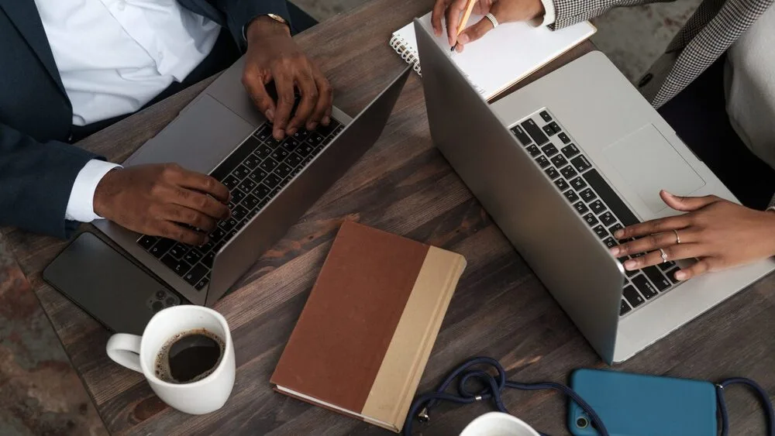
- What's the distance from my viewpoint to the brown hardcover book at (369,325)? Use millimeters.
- 1011 mm
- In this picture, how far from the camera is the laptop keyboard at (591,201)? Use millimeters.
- 1053 mm
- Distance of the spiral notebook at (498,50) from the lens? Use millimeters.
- 1132 mm
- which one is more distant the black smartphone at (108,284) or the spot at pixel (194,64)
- the spot at pixel (194,64)
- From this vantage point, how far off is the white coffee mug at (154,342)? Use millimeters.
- 951 mm
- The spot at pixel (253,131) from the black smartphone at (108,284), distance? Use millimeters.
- 224 mm
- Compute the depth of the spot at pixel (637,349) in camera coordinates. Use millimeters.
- 986 mm
